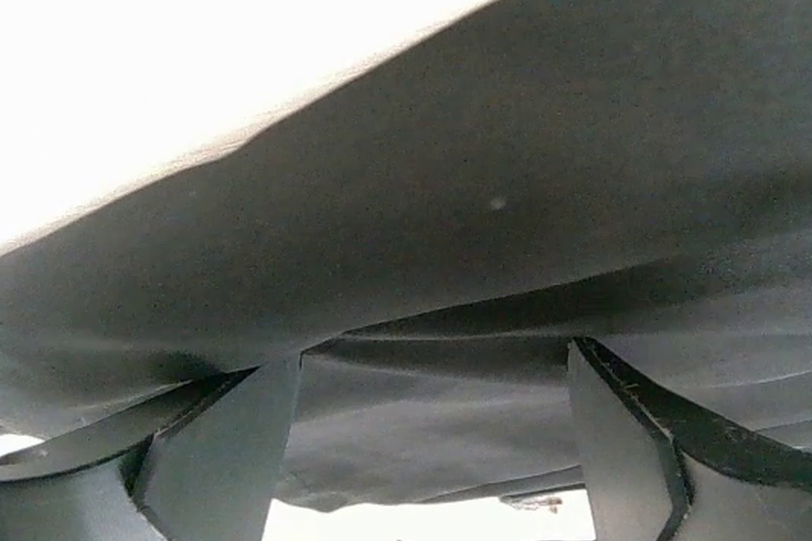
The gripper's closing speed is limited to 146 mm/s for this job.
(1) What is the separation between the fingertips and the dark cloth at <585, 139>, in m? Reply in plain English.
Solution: 0.08 meters, roughly.
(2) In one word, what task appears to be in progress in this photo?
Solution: Grasping
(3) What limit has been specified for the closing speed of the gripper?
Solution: The closing speed of the gripper is limited to 146 mm/s.
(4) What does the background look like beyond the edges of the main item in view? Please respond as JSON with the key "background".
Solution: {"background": "bright, overexposed white"}
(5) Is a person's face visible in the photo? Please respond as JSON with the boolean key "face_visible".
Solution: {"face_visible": false}
